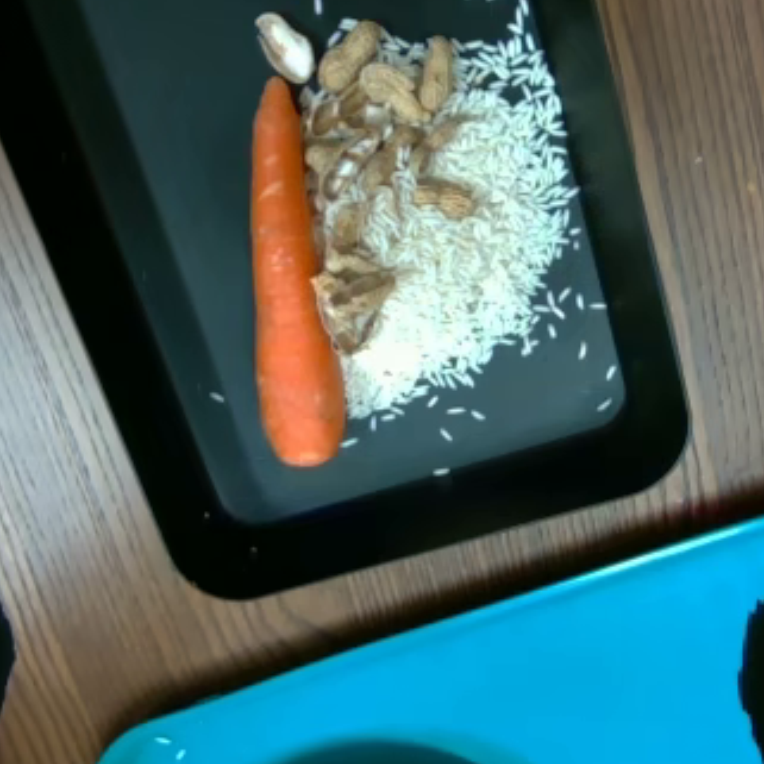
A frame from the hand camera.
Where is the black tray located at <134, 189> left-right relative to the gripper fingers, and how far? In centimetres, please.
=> left by 8.9 centimetres
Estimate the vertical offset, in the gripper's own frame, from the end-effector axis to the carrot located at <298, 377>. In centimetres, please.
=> down by 5.3 centimetres
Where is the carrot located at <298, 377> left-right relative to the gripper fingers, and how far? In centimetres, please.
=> left by 2.8 centimetres
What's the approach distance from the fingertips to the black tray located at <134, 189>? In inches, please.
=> approximately 8.2 inches
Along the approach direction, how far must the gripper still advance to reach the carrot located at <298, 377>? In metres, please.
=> approximately 0.166 metres
